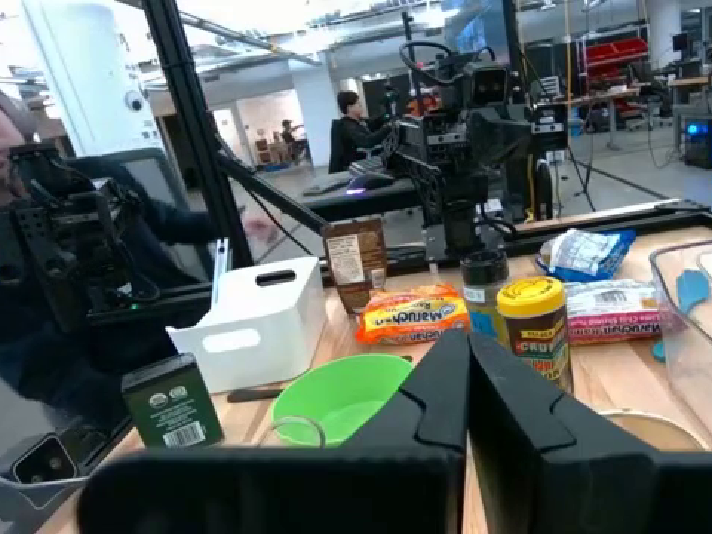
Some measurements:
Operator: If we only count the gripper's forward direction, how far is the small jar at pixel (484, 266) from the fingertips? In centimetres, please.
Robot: Approx. 32 centimetres.
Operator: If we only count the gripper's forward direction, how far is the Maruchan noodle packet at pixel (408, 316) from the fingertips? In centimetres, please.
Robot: Approx. 40 centimetres.
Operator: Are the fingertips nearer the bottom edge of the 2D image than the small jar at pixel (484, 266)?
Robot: Yes.
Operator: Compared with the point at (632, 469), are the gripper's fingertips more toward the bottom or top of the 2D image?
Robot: The gripper's fingertips are closer to the top edge than the point at (632, 469).
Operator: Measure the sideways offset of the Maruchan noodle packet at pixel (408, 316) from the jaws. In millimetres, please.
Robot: It's 29 millimetres left.
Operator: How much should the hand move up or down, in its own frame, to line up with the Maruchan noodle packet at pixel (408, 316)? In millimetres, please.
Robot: You'd move 187 millimetres down.
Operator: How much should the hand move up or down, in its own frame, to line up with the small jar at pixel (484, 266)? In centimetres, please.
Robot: Shift 10 centimetres down.
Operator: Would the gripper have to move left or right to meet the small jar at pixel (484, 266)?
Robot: Hmm, right.
